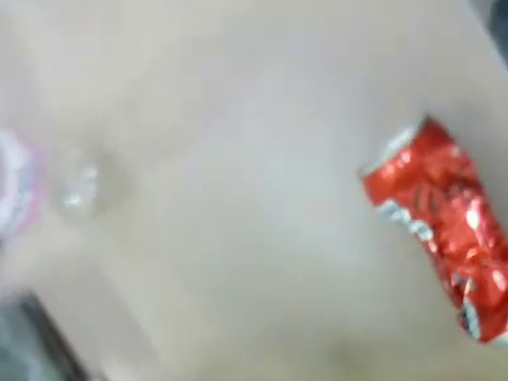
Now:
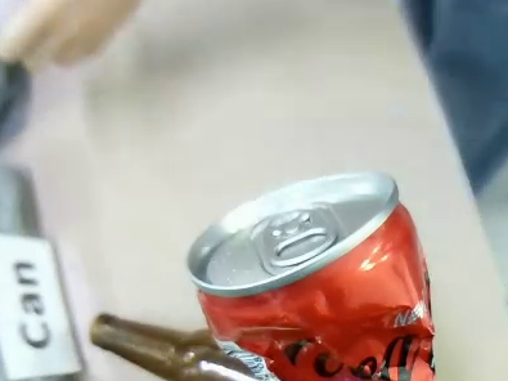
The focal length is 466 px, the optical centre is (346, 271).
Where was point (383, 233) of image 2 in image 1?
moved
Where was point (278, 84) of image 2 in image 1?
[333, 132]
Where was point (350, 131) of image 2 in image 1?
hidden
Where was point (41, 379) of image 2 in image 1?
out of view
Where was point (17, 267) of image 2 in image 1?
out of view
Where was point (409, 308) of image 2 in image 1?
moved
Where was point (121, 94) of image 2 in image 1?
[114, 174]
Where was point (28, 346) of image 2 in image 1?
out of view
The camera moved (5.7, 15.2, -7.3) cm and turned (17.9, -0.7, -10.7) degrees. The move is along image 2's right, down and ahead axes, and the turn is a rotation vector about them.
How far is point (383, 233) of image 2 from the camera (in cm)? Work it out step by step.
Match in image 1: it moved, so can't triangulate
Estimated depth ≈ 10.7 cm
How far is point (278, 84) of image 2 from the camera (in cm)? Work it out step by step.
Match in image 1: (333, 132)
Lens distortion: too large to triangulate
Estimated depth ≈ 34.7 cm
